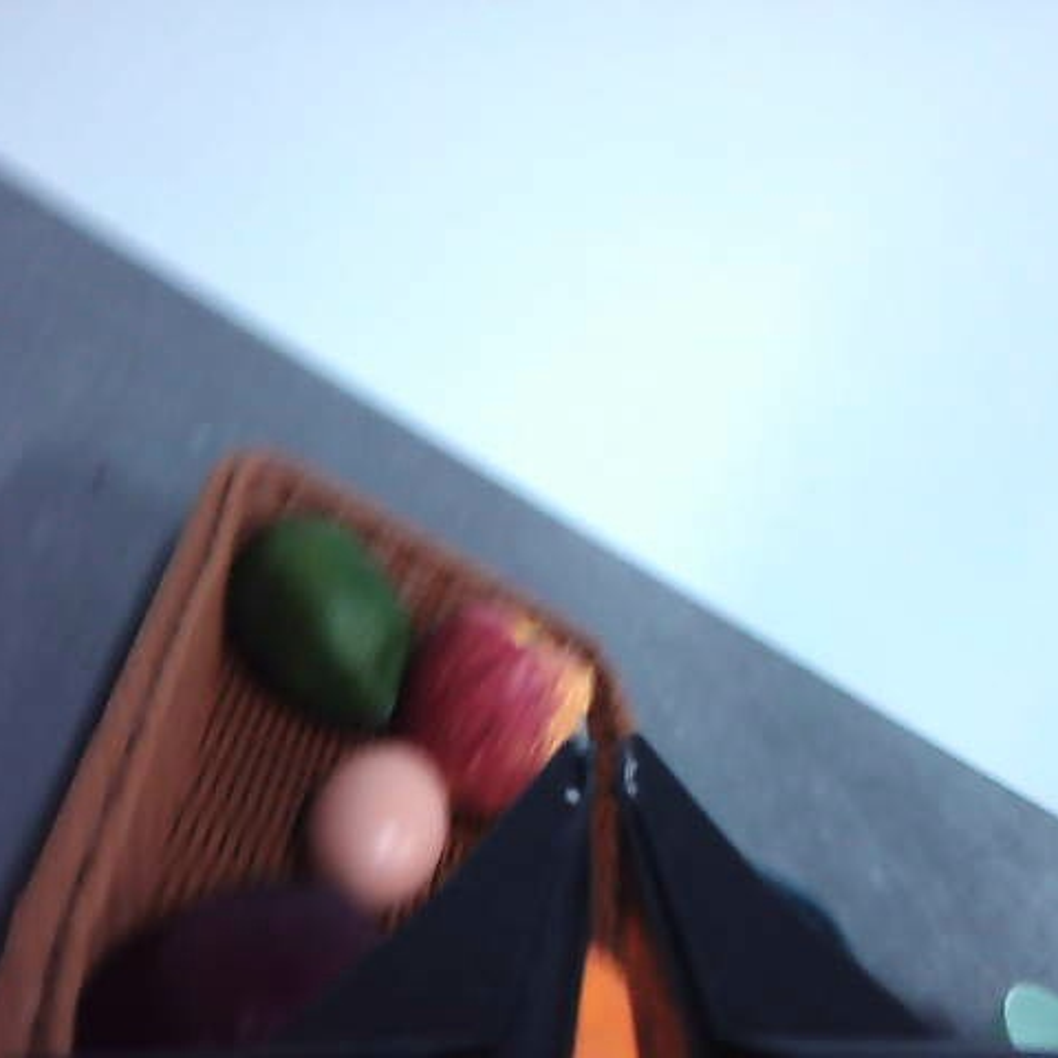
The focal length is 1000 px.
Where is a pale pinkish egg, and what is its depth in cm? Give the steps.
Pixel: (380, 818)
Edges: (323, 785), (437, 860)
Apparent size = √((437 - 323)² + (860 - 785)²) = 136 px
Actual size ≈ 4.3 cm
Depth = focal length · actual size / apparent size = 1000 · 4.3 / 136 = 31.6 cm
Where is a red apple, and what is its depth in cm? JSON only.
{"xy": [481, 702], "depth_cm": 36.4}
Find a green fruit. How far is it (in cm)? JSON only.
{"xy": [318, 620], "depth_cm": 35.9}
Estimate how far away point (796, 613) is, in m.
0.890
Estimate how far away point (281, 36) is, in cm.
61.2
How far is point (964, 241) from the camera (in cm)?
74.7
